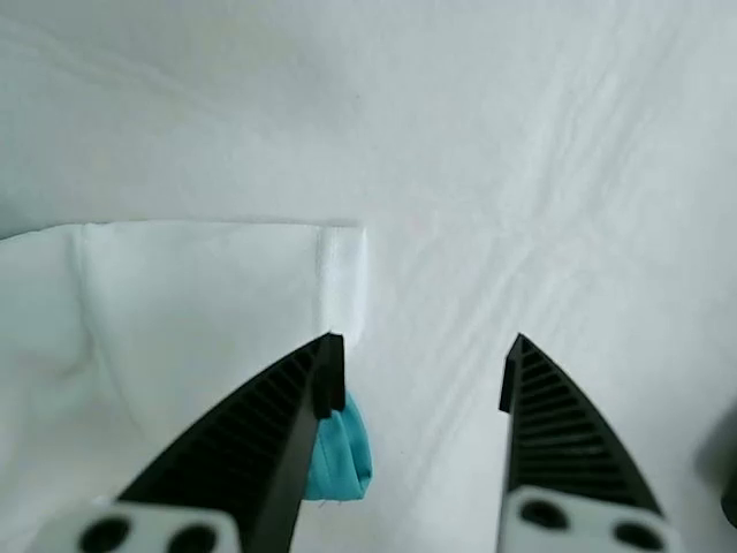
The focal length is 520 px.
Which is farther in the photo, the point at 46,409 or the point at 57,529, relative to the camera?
the point at 46,409

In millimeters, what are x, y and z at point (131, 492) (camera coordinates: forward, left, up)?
(82, 37, -34)

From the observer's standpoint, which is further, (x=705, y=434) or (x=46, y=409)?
(x=705, y=434)

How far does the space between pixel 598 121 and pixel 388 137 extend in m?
0.076

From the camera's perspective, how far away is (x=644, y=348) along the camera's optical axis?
0.710 feet

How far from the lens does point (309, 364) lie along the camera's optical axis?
0.121m

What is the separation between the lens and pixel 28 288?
19.0 centimetres

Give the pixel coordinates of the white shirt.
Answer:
(172, 311)

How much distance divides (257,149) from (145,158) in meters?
0.042

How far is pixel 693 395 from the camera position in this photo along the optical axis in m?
0.222

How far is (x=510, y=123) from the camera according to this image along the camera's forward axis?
0.190 metres

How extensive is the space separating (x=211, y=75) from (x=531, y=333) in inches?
6.24

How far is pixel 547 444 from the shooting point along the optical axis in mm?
93

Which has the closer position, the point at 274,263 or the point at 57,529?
the point at 57,529

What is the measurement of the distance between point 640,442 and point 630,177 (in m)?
0.117

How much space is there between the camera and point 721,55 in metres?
0.181

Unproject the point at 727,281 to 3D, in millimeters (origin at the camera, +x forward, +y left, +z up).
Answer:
(207, -142, -1)

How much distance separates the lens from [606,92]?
18.6 cm
